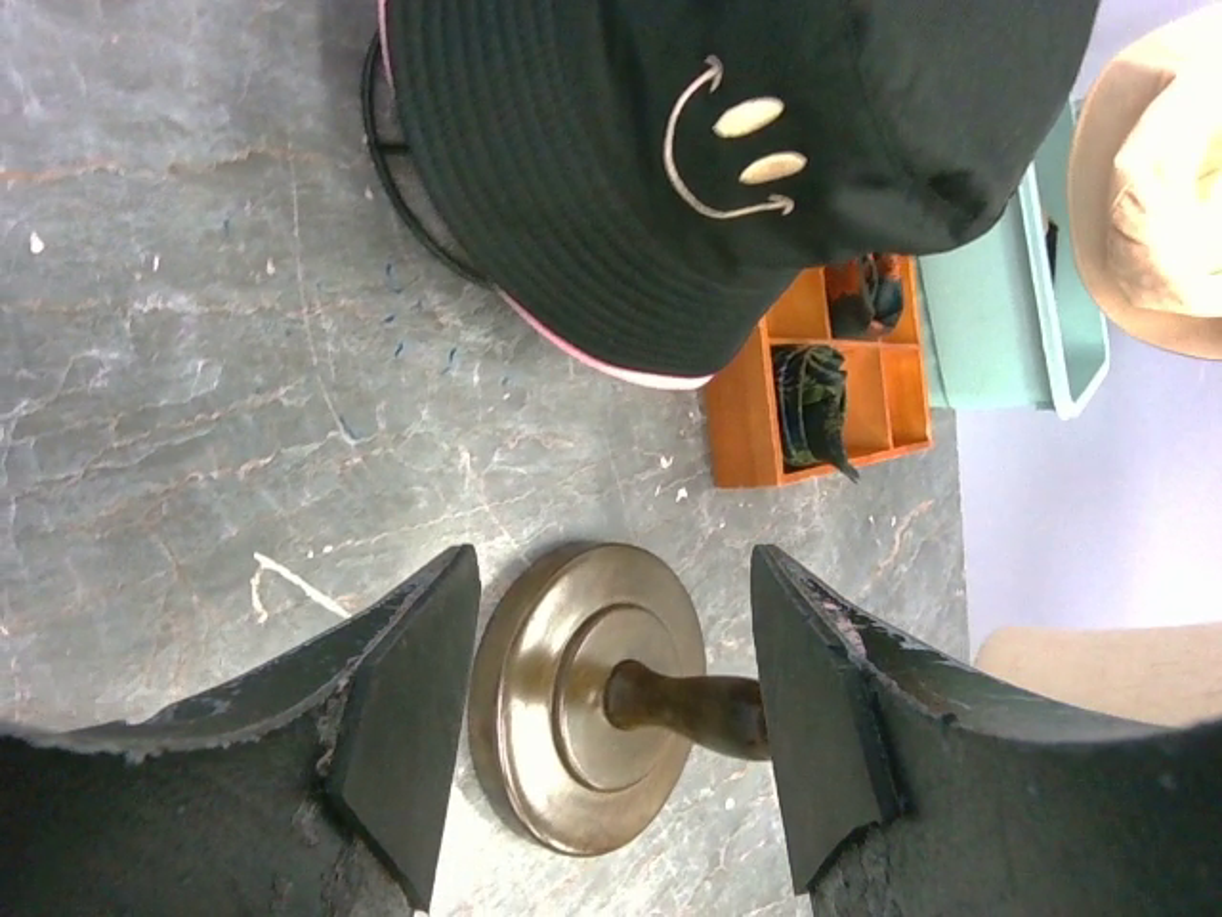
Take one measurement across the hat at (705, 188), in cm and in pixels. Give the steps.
Physical size ≈ 19.6 cm
Endpoints: (426, 188), (1014, 188)
Apparent size = 1014 − 426 = 588 px
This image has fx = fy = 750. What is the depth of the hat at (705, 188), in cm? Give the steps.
Distance from the camera = focal length × physical size / apparent size = 750 × 19.6 / 588 = 25.0 cm
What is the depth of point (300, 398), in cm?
29.1
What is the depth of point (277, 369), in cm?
28.5
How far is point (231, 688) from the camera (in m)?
0.08
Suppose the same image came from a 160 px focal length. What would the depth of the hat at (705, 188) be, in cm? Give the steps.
Distance from the camera = focal length × physical size / apparent size = 160 × 19.6 / 588 = 5.3 cm
